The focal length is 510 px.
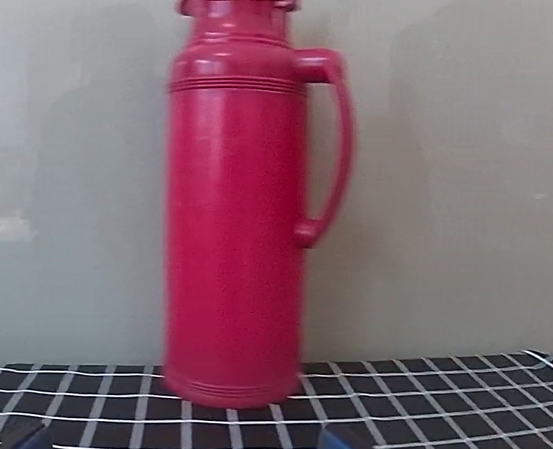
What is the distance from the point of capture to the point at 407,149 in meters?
0.57

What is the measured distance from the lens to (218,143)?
0.42m

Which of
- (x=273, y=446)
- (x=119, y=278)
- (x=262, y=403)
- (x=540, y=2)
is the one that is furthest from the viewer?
(x=540, y=2)

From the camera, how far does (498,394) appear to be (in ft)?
1.56

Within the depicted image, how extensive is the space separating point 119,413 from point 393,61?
45.9 centimetres

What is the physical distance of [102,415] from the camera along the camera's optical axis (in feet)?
1.29

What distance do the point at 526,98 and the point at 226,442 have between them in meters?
0.53

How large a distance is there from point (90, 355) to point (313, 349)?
0.806ft

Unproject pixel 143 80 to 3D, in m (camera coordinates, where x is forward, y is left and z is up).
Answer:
(0.510, 0.131, 0.151)

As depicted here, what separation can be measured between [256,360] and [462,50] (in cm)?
42.8

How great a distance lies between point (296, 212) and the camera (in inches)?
17.33

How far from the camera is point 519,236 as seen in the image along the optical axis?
60.2 centimetres

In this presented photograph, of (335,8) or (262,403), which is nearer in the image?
(262,403)

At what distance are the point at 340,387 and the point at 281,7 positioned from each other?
0.35m

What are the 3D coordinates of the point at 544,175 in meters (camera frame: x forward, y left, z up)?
(0.603, -0.344, 0.073)

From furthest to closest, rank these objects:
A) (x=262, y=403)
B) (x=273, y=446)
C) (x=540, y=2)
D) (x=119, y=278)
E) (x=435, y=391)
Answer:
1. (x=540, y=2)
2. (x=119, y=278)
3. (x=435, y=391)
4. (x=262, y=403)
5. (x=273, y=446)

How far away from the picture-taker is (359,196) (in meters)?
0.56

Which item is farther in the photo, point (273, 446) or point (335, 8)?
point (335, 8)

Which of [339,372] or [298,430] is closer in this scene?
[298,430]

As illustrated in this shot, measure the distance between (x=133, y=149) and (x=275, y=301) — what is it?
21.6 centimetres

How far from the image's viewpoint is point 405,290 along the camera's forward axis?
0.58 meters

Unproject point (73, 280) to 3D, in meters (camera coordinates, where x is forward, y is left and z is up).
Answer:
(0.514, 0.211, -0.056)

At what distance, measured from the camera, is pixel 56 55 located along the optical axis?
0.49m
